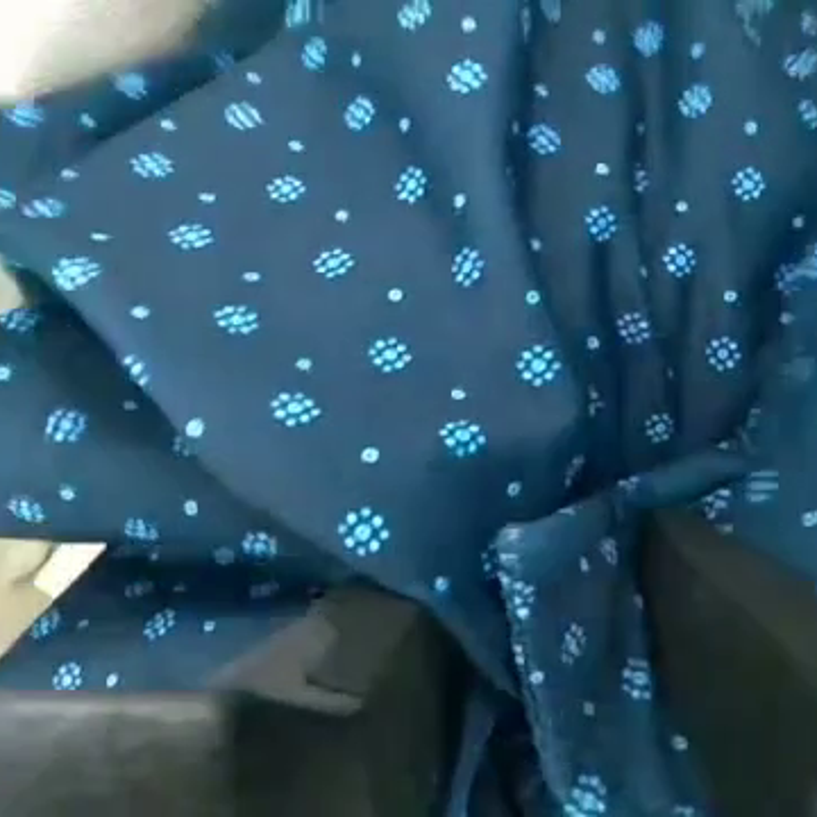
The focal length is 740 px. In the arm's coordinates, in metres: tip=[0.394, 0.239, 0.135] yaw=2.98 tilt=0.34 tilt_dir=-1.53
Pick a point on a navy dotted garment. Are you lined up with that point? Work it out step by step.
Navy dotted garment: at (511, 273)
Where the gripper would land: (561, 543)
Gap right in the image: about -0.007 m
Gap up in the image: about 0.039 m
Image right, in the arm's axes = (cos(yaw), sin(yaw)) = (cos(2.98), sin(2.98)) = (-0.987, 0.161)
Image up, in the arm's axes = (-sin(yaw), cos(yaw)) = (-0.161, -0.987)
Move = gap right * image right + gap up * image up = -0.007 * (-0.987, 0.161) + 0.039 * (-0.161, -0.987) = (0.001, -0.040) m
Goal = tip + move = (0.394, 0.239) + (0.001, -0.040) = (0.395, 0.199) m
Distance to move = sqrt(0.001^2 + (-0.040)^2) = 0.040 m
Lined up (within 0.02 m)? 0.040 >= 0.02, so no
